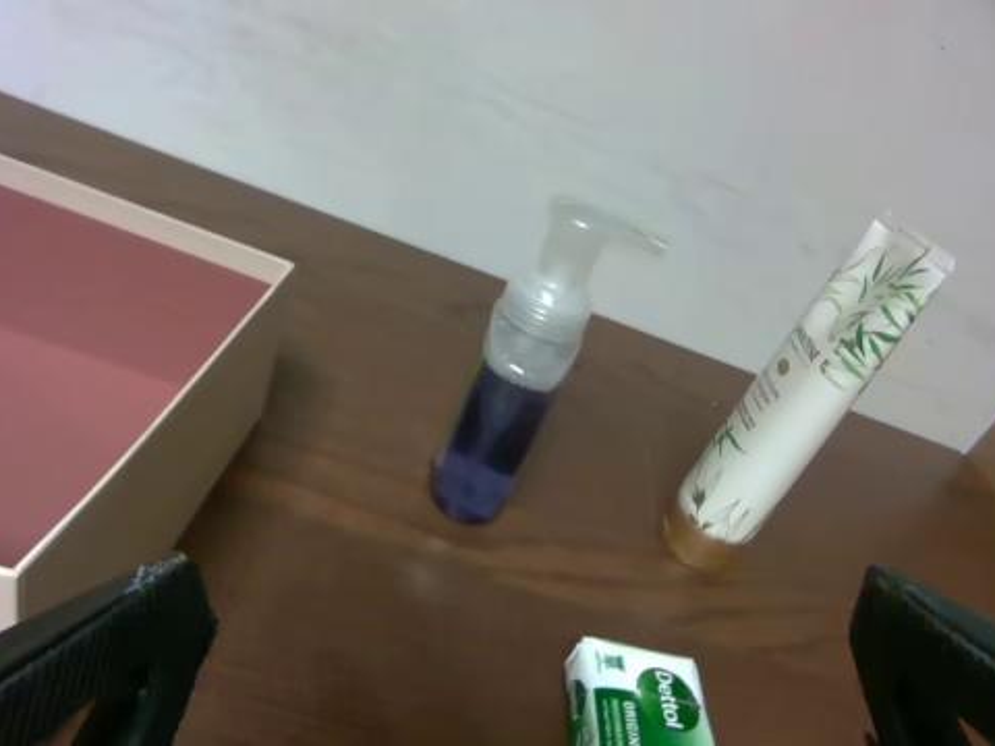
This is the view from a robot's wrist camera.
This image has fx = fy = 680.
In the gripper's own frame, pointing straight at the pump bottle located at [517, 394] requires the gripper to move down.
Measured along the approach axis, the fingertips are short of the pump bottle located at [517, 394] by 204 millimeters.
